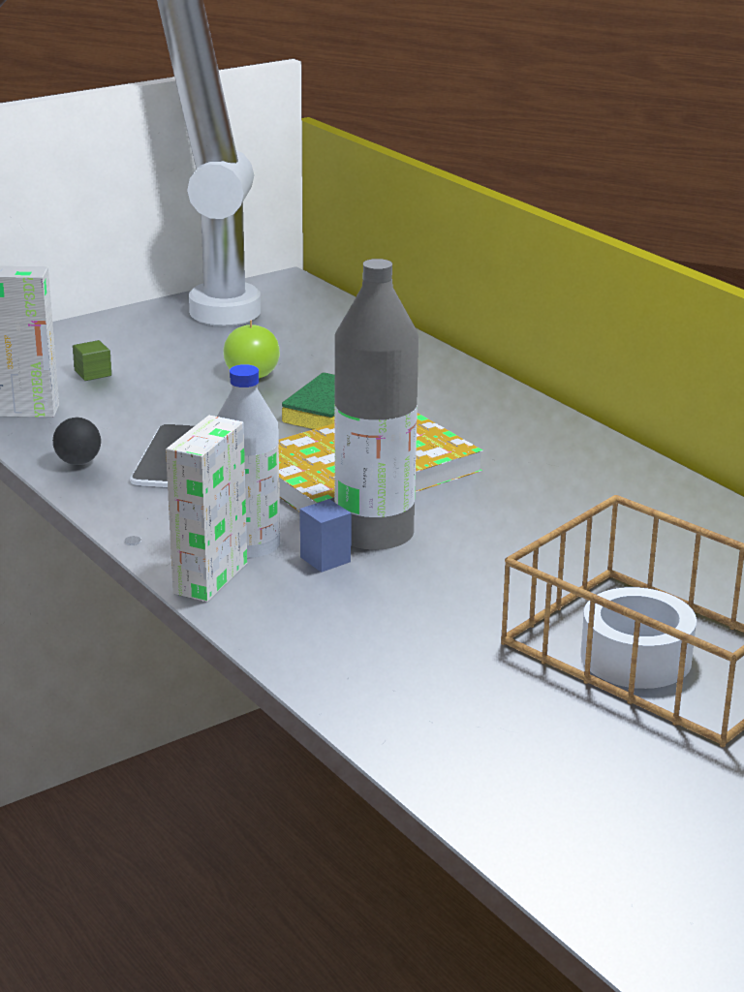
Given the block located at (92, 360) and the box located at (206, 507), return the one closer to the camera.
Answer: box
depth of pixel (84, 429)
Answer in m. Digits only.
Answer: 2.01
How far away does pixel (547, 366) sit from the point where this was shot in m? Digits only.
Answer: 2.24
